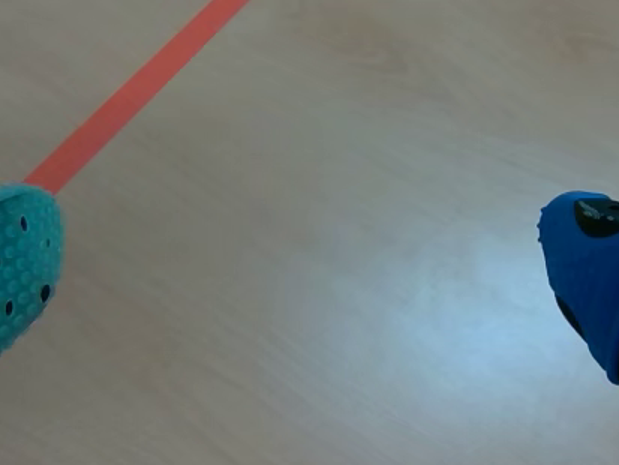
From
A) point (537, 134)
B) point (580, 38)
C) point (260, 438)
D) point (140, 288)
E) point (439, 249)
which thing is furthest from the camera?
point (580, 38)

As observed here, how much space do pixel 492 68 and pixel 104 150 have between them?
0.876ft

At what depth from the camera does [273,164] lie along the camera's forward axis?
1.179 feet

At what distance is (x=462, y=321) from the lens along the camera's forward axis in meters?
0.332

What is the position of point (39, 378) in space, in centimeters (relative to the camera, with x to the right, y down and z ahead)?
(-13.1, 7.1, 30.0)

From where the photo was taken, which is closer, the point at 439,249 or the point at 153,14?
the point at 439,249

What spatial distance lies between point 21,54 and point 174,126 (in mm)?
109

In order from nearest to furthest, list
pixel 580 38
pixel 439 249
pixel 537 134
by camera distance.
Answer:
pixel 439 249 < pixel 537 134 < pixel 580 38

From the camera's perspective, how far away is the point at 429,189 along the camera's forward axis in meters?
0.363

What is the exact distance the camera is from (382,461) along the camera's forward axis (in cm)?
30.0

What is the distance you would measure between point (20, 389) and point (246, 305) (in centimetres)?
11.5

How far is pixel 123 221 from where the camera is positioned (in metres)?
0.336

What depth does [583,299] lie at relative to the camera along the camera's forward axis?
0.098 metres

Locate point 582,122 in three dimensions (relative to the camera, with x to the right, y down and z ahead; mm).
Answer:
(193, -78, 396)

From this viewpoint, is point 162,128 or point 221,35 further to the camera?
point 221,35

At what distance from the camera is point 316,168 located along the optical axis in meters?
0.361

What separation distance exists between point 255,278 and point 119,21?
201 mm

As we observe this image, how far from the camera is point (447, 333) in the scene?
1.079ft

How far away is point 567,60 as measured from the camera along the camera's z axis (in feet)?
1.369

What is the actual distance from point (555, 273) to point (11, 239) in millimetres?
95

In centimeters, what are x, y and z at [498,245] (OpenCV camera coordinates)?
(11.6, 0.8, 35.3)

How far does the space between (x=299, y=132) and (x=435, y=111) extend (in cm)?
9.5

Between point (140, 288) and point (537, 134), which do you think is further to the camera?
point (537, 134)
